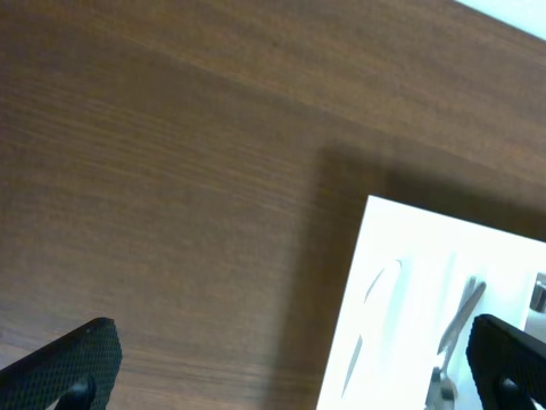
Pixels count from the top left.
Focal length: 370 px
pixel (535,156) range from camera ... 0.375 metres.
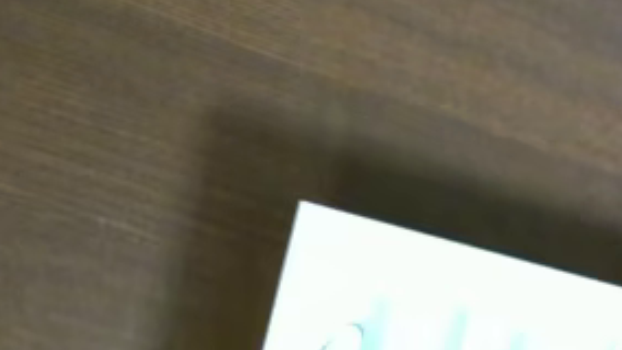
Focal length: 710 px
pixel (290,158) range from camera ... 0.360 metres.
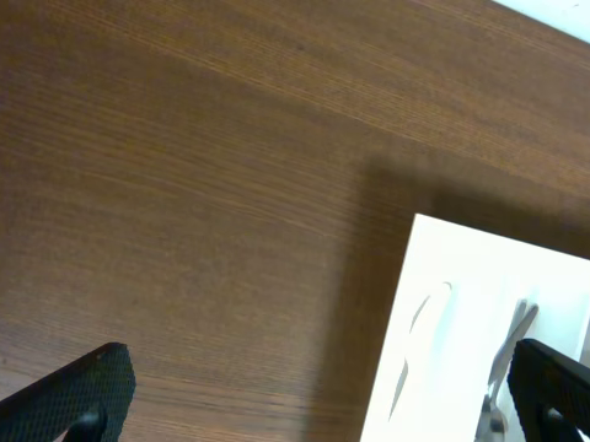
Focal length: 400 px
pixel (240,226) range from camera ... 0.331 metres.
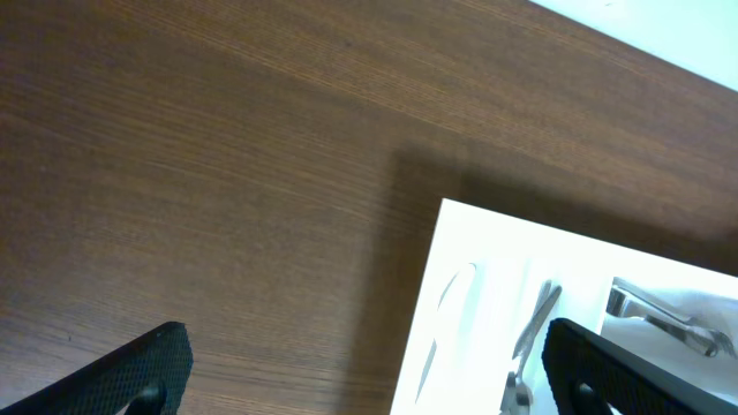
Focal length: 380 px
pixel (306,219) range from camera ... 0.329 metres.
